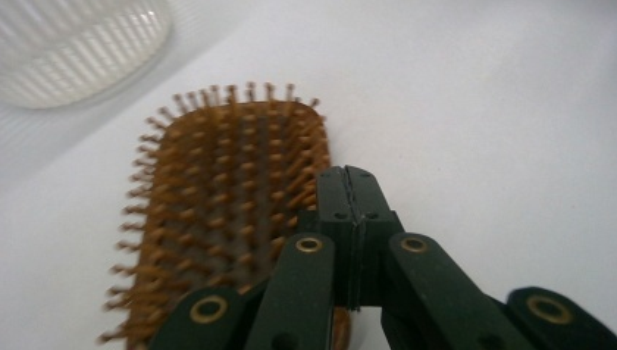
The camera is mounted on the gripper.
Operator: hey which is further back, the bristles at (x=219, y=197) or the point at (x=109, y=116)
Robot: point at (x=109, y=116)
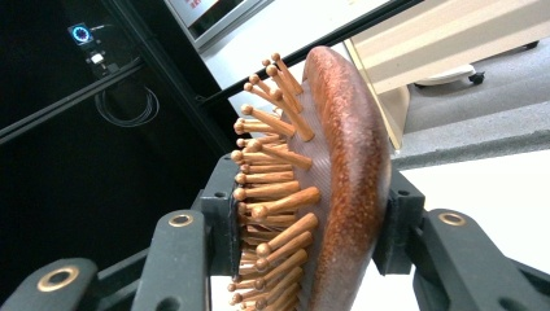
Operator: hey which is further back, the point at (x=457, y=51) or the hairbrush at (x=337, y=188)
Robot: point at (x=457, y=51)
